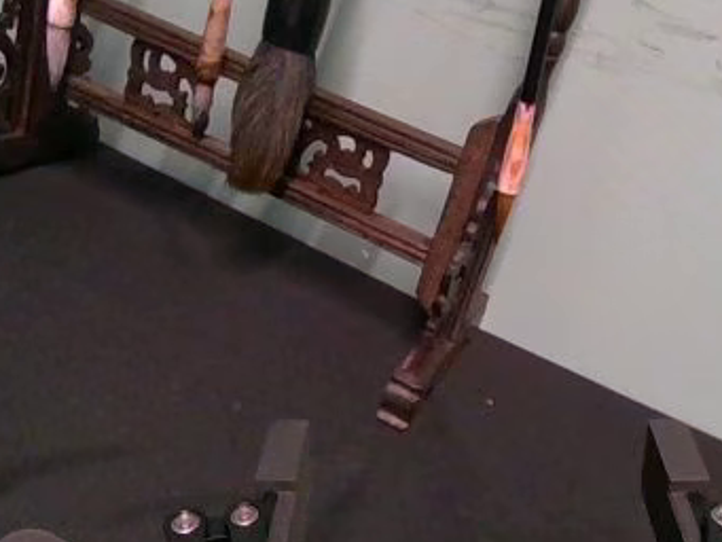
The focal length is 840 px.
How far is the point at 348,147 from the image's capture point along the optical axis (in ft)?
1.235

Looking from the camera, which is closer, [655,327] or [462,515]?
[462,515]

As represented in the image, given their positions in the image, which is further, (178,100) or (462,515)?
(178,100)

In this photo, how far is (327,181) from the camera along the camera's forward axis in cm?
38.0

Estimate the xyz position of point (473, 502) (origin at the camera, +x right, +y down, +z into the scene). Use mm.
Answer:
(43, 87, 323)

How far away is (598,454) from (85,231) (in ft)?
0.864

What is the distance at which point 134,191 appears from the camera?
0.467 meters

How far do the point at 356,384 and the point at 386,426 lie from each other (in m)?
0.027

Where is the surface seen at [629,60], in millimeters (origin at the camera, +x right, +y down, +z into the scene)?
(117, -92, 349)

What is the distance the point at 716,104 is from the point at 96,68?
1.139ft

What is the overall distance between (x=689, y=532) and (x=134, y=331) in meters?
0.271

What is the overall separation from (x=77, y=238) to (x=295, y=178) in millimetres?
114

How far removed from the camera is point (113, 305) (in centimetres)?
37.7

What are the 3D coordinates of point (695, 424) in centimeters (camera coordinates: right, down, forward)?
(16.0, 7.3, 39.3)

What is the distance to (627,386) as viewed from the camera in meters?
0.403

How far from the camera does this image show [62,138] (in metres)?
0.468

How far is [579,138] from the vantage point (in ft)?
1.222

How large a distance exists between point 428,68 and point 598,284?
13.2cm

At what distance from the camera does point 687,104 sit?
344 millimetres

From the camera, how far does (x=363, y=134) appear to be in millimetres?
361
